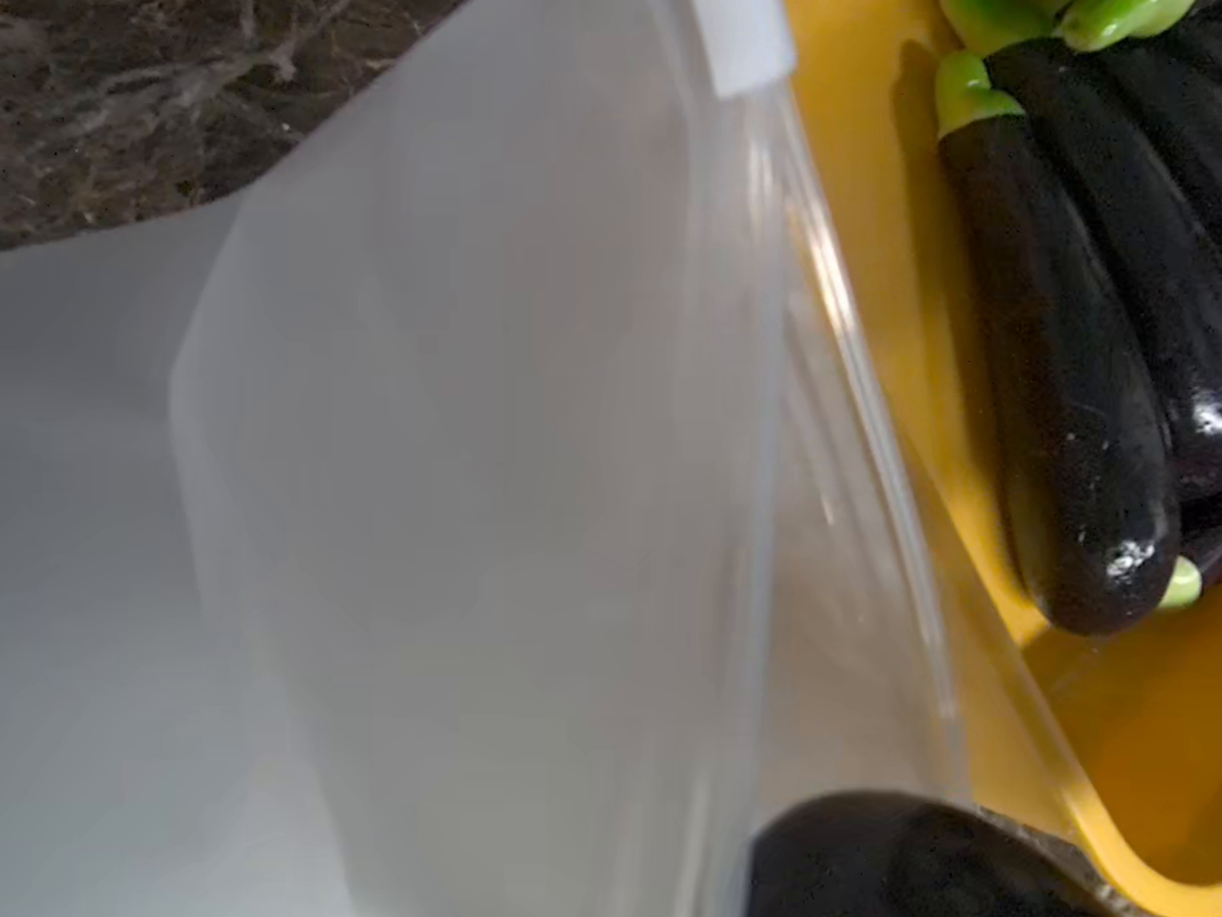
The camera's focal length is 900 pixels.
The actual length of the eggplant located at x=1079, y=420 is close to 14 cm.
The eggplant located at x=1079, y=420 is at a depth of 24 cm.
